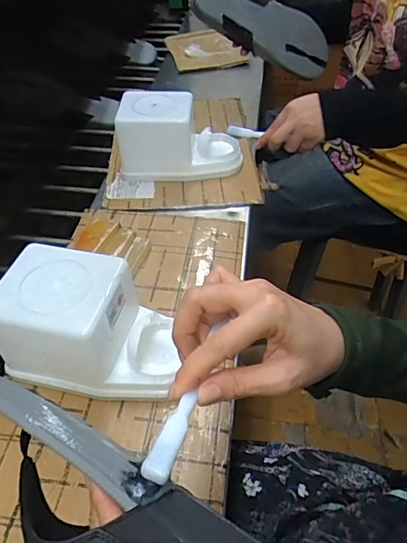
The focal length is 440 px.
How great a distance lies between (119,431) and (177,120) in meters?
0.423

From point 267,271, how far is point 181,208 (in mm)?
1112

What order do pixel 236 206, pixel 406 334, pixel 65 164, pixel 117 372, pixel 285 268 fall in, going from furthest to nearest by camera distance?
pixel 285 268
pixel 65 164
pixel 236 206
pixel 117 372
pixel 406 334

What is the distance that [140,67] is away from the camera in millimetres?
1112

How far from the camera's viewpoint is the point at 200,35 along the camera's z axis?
1.093 meters

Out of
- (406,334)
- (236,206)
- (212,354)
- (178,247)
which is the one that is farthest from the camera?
(236,206)

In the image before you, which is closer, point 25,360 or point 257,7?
point 25,360

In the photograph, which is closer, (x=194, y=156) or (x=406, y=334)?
(x=406, y=334)

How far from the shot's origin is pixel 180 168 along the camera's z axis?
67.7 centimetres

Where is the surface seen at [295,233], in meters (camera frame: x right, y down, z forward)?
(0.204, -0.084, 0.963)

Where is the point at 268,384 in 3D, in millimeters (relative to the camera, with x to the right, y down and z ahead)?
(39, 68, 269)

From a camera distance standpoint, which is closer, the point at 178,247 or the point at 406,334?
the point at 406,334

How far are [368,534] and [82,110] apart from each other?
84.3 cm

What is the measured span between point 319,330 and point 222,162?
45.5cm

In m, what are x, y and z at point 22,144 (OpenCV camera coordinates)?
(-0.349, -0.244, 0.839)

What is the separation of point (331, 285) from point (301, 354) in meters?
1.272

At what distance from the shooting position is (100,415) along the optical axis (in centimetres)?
42.5

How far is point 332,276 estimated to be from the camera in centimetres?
172.8

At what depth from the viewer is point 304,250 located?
1.403 metres

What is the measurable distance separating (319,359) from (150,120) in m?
0.470

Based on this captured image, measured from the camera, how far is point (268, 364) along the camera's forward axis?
0.275m

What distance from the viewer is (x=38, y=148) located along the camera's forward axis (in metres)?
0.840

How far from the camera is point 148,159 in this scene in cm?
67.1
